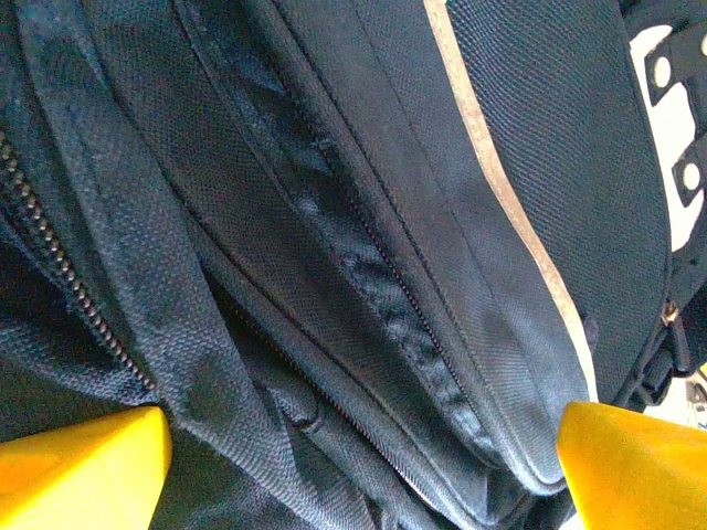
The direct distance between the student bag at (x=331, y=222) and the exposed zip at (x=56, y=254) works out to 5.5 cm.
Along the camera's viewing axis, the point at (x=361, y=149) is 9.8 cm out.
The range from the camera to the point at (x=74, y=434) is 7.7 cm.
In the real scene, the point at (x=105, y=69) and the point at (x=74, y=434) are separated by 6.7 cm, point to point.
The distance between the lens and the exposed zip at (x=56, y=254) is 7.4 cm.
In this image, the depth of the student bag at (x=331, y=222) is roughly 10.4 cm.
